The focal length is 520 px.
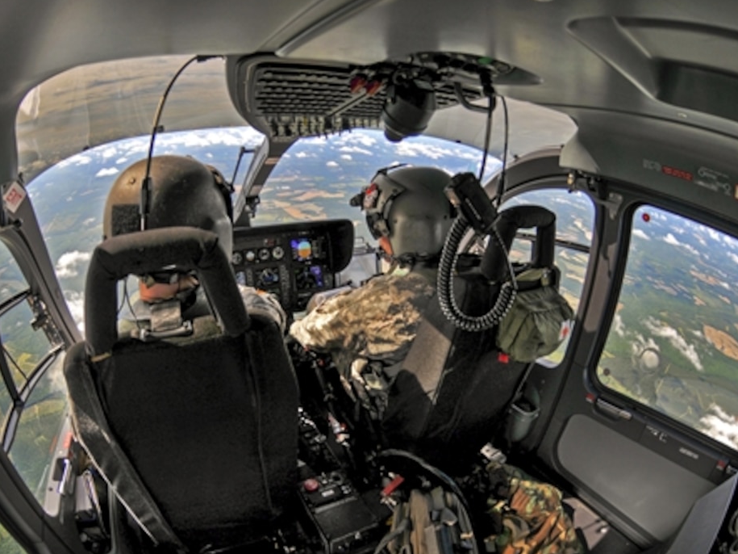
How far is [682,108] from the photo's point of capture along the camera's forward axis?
1.50m

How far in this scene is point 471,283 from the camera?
212cm

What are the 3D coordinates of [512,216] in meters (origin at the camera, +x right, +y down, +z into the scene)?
(0.54, -0.23, 1.99)

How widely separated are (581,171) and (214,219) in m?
1.96

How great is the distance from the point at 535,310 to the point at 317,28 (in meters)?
1.42

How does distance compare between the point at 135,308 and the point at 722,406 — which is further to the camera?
the point at 722,406

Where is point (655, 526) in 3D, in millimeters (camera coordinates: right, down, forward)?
(1444, 1261, 2653)

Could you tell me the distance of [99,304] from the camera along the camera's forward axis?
134 cm

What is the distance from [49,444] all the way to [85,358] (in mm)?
1576

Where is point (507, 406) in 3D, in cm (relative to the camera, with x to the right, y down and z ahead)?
(71, 67, 270)

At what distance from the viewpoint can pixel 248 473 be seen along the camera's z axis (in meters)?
1.94

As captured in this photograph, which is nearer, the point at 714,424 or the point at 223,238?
the point at 223,238

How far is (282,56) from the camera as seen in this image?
142 cm

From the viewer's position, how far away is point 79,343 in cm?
148

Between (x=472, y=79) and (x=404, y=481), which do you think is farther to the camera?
(x=404, y=481)

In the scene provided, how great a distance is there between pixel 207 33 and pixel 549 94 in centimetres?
133

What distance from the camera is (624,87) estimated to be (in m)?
1.53

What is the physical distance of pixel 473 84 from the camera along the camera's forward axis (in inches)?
83.0

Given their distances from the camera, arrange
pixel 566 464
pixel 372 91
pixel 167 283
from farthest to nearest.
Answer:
pixel 566 464 → pixel 372 91 → pixel 167 283

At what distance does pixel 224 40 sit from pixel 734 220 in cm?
194

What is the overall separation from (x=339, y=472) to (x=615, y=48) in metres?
2.04

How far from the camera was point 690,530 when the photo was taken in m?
2.26

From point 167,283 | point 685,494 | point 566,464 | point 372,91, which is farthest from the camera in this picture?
point 566,464
